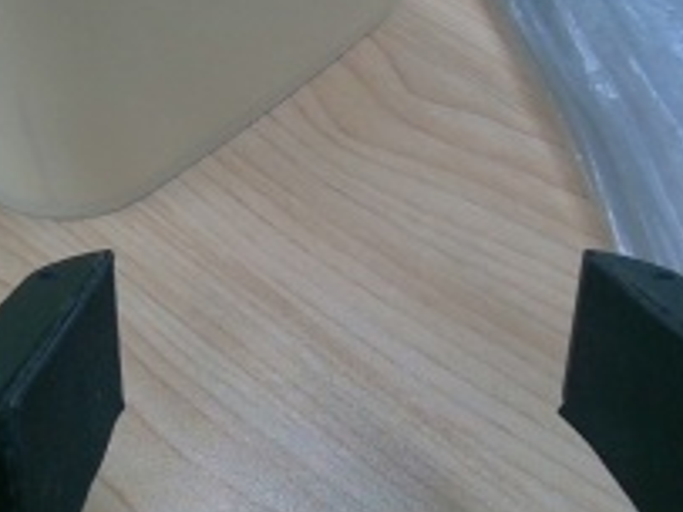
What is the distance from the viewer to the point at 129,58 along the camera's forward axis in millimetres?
133

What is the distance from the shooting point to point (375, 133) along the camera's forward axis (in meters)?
0.18

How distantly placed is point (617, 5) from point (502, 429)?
0.436 feet

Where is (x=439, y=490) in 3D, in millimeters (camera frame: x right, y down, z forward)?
(17, 42, 133)

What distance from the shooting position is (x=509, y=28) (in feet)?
0.70

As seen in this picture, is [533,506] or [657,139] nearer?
[533,506]

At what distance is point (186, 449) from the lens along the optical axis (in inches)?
5.14

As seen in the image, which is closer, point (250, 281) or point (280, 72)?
point (250, 281)

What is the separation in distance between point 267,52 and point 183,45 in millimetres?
30

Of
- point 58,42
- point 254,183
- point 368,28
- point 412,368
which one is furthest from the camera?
point 368,28

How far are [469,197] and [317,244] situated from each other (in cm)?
4.0

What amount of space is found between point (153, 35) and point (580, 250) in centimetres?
10.5

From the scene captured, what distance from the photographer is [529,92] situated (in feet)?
0.66

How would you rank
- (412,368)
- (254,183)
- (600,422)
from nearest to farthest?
1. (600,422)
2. (412,368)
3. (254,183)

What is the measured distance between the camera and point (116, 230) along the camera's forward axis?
6.19 inches

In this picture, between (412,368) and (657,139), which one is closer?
(412,368)

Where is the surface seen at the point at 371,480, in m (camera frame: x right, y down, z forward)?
(0.005, 0.040, 0.132)

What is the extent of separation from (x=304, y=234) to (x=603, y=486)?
0.08m

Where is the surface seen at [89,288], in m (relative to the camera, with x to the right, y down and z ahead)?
(-0.030, 0.004, 0.086)

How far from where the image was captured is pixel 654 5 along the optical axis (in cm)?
21.3

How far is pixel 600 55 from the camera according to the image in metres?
0.20

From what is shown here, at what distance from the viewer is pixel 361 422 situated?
139 millimetres

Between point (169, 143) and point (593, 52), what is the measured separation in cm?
11.8
